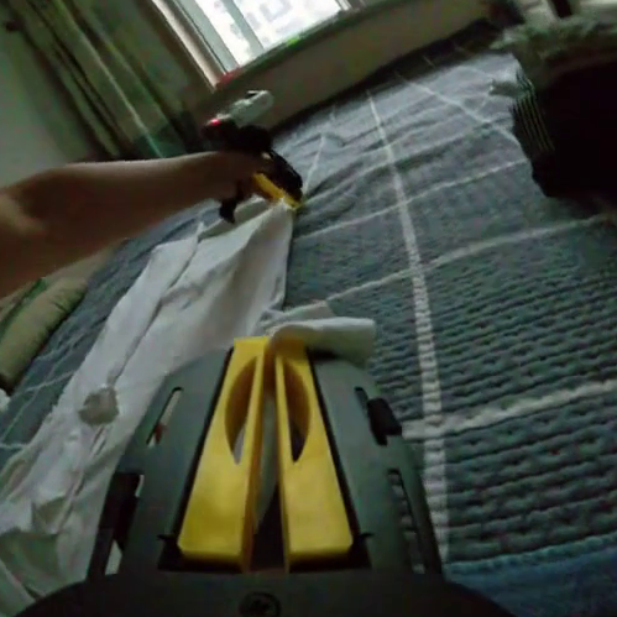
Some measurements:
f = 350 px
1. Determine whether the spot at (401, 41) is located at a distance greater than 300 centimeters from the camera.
No.
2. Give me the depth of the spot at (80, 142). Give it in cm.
207.1 centimeters.
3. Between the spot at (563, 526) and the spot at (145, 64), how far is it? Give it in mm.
2972 millimeters.
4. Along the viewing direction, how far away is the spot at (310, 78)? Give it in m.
1.996 meters.
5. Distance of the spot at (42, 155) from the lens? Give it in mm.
1801 millimeters.
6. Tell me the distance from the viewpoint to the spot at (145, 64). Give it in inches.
79.3 inches.
